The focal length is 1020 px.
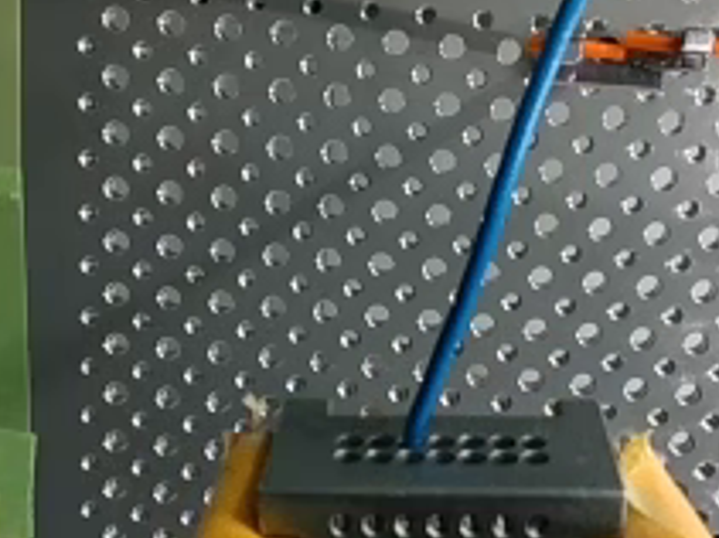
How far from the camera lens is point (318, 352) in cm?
39.3

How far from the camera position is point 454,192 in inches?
14.75

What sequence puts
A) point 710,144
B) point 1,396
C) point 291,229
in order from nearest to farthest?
point 710,144, point 291,229, point 1,396

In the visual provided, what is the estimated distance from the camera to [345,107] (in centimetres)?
37.4

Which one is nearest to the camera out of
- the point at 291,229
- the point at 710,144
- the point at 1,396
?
the point at 710,144

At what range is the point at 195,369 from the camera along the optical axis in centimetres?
40.2

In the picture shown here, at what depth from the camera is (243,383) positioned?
15.69 inches

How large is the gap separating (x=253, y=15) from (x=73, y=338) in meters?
0.14

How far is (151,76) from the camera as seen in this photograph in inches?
14.94

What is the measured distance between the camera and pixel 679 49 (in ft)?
0.66

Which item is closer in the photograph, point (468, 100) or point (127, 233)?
point (468, 100)

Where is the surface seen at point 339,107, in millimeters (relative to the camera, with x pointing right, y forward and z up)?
(-7, 374, 58)

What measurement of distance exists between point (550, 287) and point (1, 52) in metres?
0.22

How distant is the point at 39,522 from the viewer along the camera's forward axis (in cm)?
42.0

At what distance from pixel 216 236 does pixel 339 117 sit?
64mm

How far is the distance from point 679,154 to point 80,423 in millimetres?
250

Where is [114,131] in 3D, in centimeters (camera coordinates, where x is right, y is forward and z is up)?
(-8.9, 38.5, 5.0)

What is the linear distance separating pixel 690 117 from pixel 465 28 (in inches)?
3.37

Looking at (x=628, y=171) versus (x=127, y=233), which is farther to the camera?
(x=127, y=233)

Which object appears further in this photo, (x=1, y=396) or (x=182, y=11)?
(x=1, y=396)

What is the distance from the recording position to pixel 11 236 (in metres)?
0.40

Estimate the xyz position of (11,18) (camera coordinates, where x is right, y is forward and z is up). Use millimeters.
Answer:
(-123, 381, 89)

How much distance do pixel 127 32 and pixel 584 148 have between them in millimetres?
169
